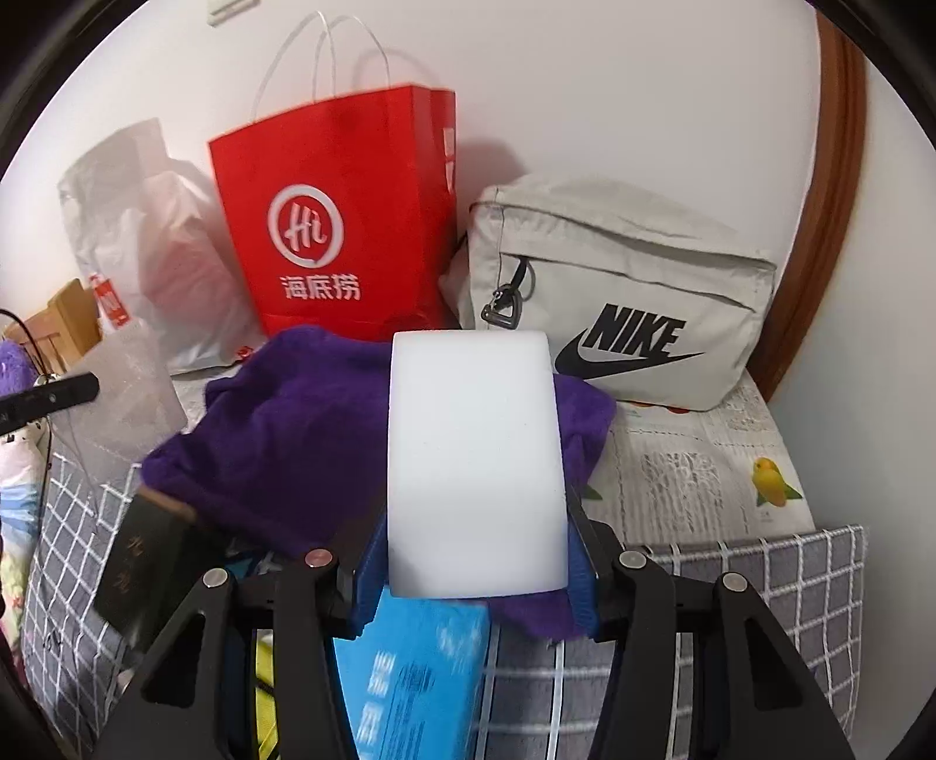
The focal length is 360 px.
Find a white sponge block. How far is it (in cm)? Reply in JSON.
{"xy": [475, 491], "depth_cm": 9.6}
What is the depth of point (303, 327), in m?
0.36
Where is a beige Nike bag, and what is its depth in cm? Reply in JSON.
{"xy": [648, 299], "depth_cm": 28.1}
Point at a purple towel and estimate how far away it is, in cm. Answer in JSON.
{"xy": [284, 458], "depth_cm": 28.3}
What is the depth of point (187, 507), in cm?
18.5
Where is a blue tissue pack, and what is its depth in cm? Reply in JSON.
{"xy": [410, 676], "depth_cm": 13.1}
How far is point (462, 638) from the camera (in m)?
0.15
